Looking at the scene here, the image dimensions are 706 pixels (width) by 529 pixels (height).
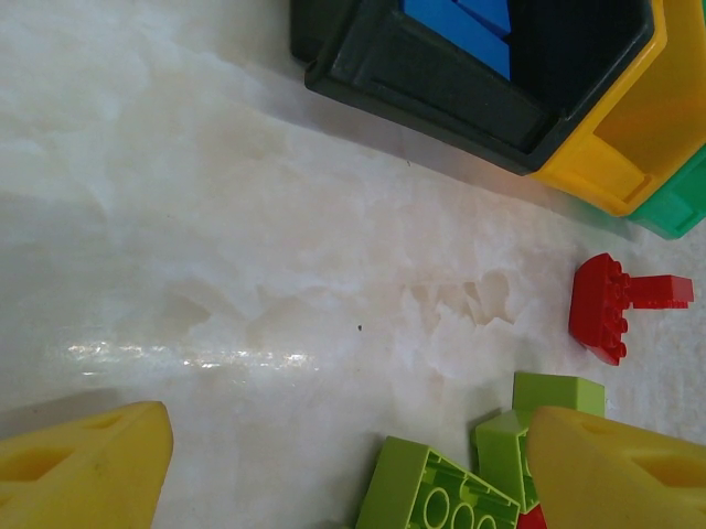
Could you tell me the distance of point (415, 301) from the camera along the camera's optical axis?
17.7 cm

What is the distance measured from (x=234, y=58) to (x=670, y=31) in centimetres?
26.4

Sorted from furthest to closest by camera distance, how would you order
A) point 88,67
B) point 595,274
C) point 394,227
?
point 595,274
point 394,227
point 88,67

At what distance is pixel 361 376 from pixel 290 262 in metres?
0.048

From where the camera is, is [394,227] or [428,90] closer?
[428,90]

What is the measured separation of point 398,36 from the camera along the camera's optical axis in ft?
0.389

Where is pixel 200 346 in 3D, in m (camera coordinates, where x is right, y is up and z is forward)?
(-0.040, -0.021, 0.118)

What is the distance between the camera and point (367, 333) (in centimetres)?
15.8

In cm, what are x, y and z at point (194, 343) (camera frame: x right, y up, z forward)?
(-4.1, -2.0, 11.7)

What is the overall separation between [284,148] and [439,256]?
8.5cm

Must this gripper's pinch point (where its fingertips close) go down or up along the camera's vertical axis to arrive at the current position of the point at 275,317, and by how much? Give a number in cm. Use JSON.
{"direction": "up", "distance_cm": 1.9}

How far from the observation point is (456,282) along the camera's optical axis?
19.6cm

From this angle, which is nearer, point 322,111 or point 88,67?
point 88,67

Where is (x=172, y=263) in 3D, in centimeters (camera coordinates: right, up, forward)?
(-4.6, 0.1, 11.5)

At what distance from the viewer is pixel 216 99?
12.9 centimetres

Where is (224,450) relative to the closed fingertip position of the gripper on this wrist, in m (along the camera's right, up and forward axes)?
(-0.034, -0.016, 0.025)

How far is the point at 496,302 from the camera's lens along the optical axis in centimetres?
21.7

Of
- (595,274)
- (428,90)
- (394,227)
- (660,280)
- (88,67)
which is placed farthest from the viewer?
(660,280)

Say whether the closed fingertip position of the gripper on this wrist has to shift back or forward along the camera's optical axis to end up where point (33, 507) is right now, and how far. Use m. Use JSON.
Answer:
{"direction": "back", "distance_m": 0.038}

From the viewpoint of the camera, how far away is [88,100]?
10.6 centimetres

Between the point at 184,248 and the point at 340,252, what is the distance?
55 mm

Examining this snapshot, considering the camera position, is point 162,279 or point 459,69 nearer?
point 162,279

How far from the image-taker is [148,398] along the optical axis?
108mm

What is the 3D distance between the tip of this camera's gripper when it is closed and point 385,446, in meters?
0.064

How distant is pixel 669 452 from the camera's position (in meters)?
0.071

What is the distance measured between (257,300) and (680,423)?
1.482 ft

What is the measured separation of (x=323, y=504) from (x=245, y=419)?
0.135ft
